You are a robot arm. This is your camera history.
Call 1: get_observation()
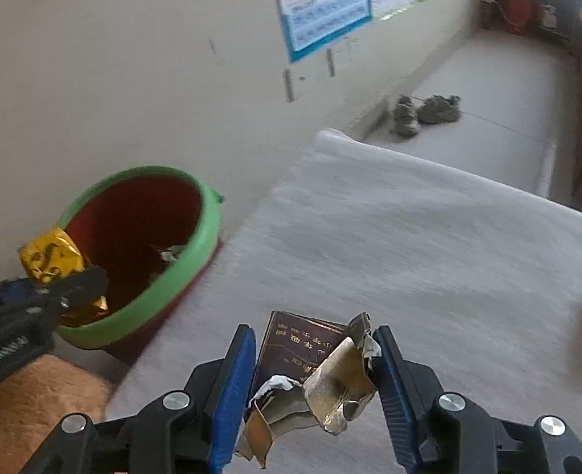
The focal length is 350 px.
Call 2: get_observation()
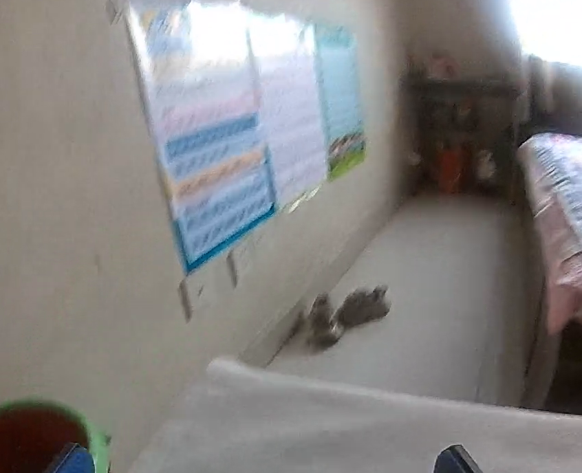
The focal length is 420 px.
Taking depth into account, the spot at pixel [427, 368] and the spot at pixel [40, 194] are one thousand ten millimetres apart.
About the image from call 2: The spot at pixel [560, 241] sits seven hundred twenty-four millimetres from the camera.
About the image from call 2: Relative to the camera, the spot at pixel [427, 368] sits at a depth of one thousand eighty-four millimetres.
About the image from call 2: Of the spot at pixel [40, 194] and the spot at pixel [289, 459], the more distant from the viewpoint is the spot at pixel [40, 194].
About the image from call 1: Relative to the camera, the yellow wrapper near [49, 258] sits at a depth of one hundred seventy-two millimetres.
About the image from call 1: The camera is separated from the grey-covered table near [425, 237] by three hundred ten millimetres.
